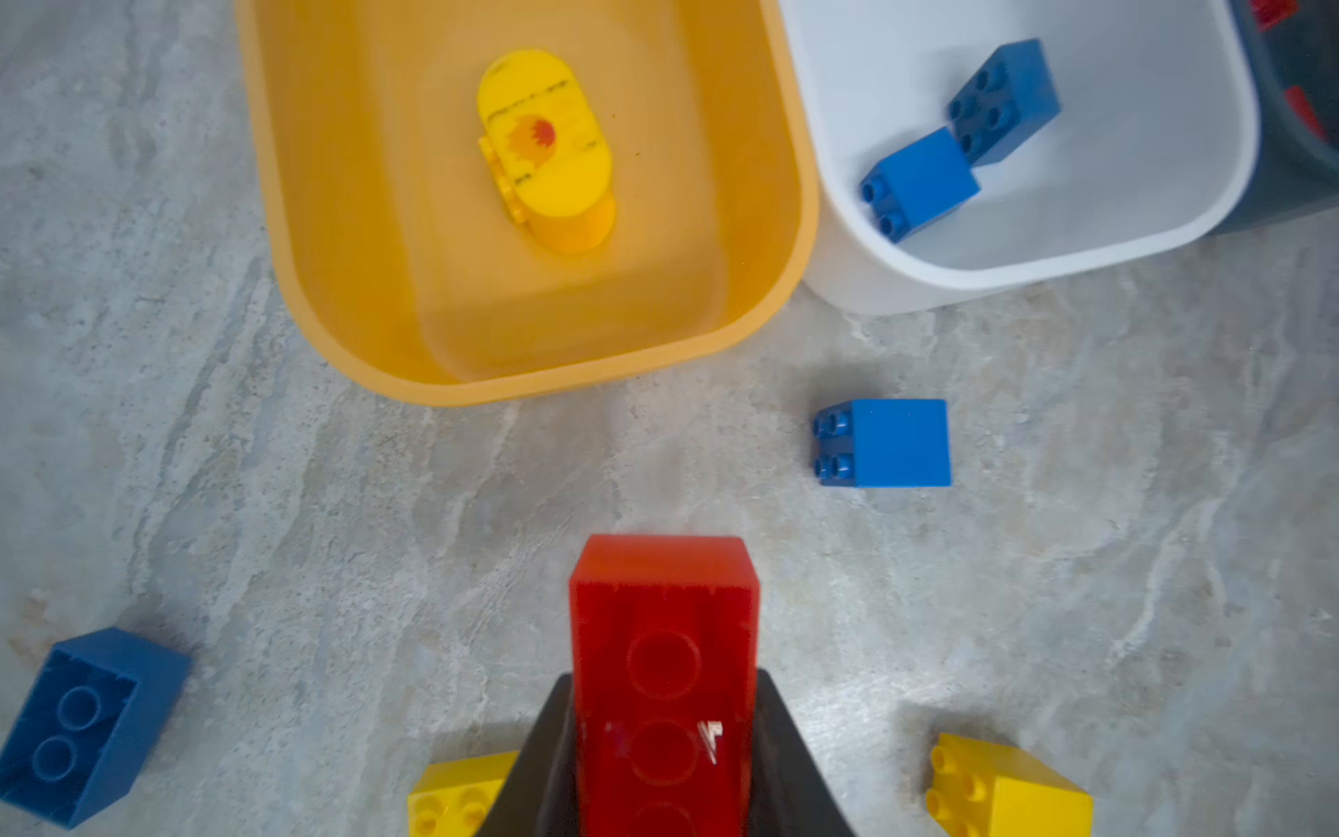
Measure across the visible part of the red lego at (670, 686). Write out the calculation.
Actual size ≈ 3.1 cm
Opposite edges: (574, 686), (755, 686)
Apparent size = 755 - 574 = 181 px
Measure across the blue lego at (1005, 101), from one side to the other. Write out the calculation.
Actual size ≈ 3.5 cm
Opposite edges: (979, 70), (1032, 134)
Apparent size = sqrt((1032 - 979)^2 + (134 - 70)^2) = 83 px
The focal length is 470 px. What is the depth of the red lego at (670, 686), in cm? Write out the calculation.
Distance = focal length * actual size / apparent size = 470 * 3.1 / 181 = 8.0 cm
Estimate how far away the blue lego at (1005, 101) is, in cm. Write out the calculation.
Distance = focal length * actual size / apparent size = 470 * 3.5 / 83 = 19.8 cm
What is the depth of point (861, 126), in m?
0.22
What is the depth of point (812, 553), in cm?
20.4
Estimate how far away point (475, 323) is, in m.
0.20
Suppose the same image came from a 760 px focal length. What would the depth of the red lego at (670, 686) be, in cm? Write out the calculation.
Distance = focal length * actual size / apparent size = 760 * 3.1 / 181 = 13.0 cm
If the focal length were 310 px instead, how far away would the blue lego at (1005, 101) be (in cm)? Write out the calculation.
Distance = focal length * actual size / apparent size = 310 * 3.5 / 83 = 13.1 cm
